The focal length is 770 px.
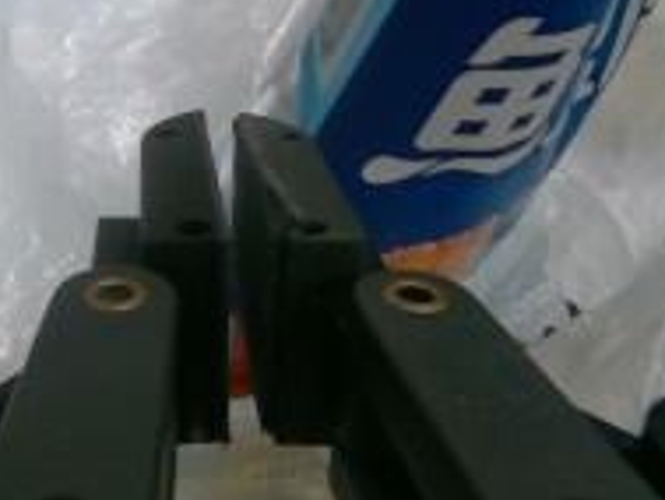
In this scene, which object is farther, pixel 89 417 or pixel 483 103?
pixel 483 103

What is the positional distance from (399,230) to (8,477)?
0.114 m

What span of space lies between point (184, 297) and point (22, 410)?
2.9 centimetres

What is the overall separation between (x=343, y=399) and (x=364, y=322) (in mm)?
13

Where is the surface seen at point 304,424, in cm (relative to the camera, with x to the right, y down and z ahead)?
(-0.4, 1.9, 8.8)

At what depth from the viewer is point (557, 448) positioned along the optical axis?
6.1 centimetres

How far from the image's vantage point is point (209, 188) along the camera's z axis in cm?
9.4

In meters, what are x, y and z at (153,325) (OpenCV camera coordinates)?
(-0.017, 0.007, 0.071)

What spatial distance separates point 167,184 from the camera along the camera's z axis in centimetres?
9.3

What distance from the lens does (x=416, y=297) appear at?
0.082 metres

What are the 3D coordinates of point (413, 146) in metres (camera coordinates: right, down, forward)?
(0.014, -0.019, 0.141)

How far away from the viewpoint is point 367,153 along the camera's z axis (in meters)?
0.138

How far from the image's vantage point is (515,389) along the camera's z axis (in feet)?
0.223

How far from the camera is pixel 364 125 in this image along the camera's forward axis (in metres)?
0.136

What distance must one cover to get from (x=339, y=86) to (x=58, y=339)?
81 mm

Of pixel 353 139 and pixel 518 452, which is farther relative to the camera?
pixel 353 139

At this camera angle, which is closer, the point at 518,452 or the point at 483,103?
the point at 518,452

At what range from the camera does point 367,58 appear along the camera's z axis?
12.9 cm

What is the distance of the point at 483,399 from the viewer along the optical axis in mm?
66

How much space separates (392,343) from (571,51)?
80mm
